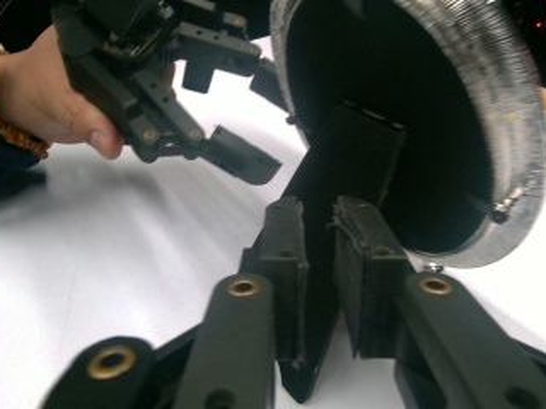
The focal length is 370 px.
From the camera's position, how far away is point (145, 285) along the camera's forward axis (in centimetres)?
22.6

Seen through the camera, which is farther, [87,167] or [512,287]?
[87,167]

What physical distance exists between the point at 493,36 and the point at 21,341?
25.3 cm

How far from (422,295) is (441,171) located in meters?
0.112

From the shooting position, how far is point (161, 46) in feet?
0.697

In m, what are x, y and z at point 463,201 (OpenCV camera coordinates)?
(0.082, -0.001, 0.156)

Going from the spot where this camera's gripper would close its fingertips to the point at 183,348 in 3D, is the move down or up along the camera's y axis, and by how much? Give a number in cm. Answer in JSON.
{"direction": "down", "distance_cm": 1.8}

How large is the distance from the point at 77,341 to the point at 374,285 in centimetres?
18.6

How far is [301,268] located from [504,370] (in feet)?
0.121

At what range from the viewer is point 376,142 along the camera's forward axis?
17.2 centimetres

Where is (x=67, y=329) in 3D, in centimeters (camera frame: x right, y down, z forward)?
(-11.2, 6.9, 20.6)

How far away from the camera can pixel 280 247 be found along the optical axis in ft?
0.254

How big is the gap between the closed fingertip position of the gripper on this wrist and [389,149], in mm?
76

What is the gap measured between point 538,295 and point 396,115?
136 mm

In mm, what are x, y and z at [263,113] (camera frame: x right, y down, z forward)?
(-9, -94, 383)

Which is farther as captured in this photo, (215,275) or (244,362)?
(215,275)

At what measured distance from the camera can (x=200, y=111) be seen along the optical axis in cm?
39.1

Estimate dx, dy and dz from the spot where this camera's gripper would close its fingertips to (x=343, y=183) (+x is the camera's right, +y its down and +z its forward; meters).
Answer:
(0.021, -0.016, 0.061)

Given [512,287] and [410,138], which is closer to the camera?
[410,138]

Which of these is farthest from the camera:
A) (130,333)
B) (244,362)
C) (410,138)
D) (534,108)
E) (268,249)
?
(130,333)

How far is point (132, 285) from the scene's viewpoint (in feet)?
0.744

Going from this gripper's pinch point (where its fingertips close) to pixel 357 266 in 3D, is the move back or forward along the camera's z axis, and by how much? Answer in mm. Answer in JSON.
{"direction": "back", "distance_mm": 34}

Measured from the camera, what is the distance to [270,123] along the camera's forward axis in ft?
1.202

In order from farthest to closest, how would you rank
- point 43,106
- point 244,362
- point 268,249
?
1. point 43,106
2. point 268,249
3. point 244,362

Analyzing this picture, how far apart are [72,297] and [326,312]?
6.06 inches

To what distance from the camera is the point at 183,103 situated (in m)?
0.409

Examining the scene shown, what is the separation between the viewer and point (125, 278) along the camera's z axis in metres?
0.231
